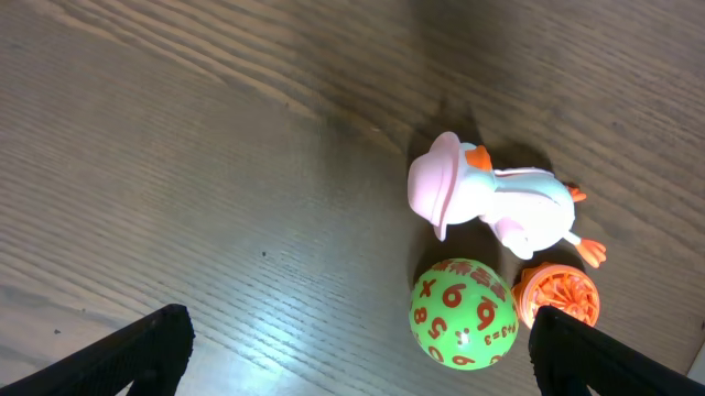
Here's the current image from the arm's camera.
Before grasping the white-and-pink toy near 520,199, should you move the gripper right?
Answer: Yes
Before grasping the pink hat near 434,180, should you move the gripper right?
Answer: Yes
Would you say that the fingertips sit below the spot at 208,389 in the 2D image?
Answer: No
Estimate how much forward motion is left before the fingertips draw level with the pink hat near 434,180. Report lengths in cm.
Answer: 12.9 cm
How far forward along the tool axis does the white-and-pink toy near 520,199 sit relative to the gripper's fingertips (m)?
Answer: 0.124 m
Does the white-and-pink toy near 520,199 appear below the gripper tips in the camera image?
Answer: No
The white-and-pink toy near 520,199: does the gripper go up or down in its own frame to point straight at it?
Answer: Down
